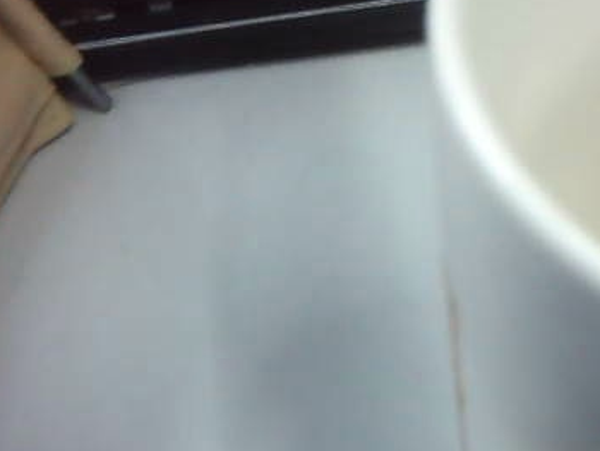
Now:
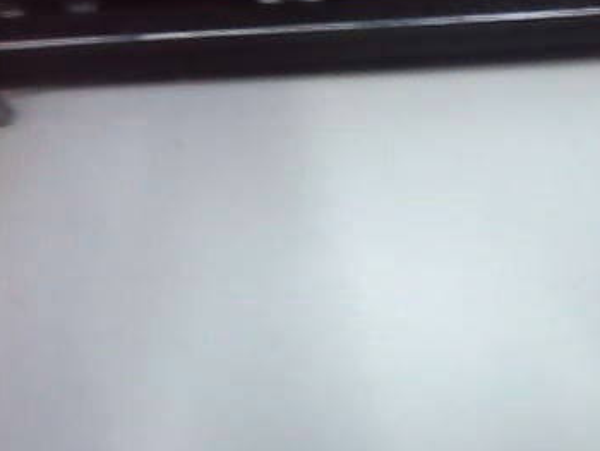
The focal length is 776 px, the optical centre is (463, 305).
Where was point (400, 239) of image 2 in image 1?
[432, 178]
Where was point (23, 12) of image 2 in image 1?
[114, 15]
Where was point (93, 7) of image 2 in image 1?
[169, 5]
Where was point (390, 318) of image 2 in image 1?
[424, 243]
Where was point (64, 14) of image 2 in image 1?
[147, 13]
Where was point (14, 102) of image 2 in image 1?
[111, 92]
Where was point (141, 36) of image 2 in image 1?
[207, 27]
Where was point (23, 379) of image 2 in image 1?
[131, 305]
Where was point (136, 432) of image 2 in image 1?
[221, 341]
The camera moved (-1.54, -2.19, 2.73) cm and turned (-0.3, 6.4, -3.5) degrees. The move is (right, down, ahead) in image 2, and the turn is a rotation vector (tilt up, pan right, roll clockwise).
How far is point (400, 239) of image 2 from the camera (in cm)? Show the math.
Same point in image 1: (432, 178)
Lens distortion: small
Corrected for the turn = (432, 178) rotated by (0.3, -6.4, 3.5) degrees = (352, 168)
Disparity in y = 168 - 239 = -71 px
Pixels from centre = 168 - 305 = -137 px
Depth = (focal length * move down - pixels from centre * move ahead) / disparity = (776 * (-2.19) - (-137) * 2.73) / (-71) = (-1699.44 - (-374.01)) / (-71) = -1325.43 / (-71) = 18.7 cm
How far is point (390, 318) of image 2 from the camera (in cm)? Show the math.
Same point in image 1: (424, 243)
Lens distortion: small
Corrected for the turn = (424, 243) rotated by (0.3, -6.4, 3.5) degrees = (340, 233)
Disparity in y = 233 - 318 = -85 px
Pixels from centre = 233 - 305 = -72 px
Depth = (focal length * move down - pixels from centre * move ahead) / disparity = (776 * (-2.19) - (-72) * 2.73) / (-85) = (-1699.44 - (-196.56)) / (-85) = -1502.88 / (-85) = 17.7 cm
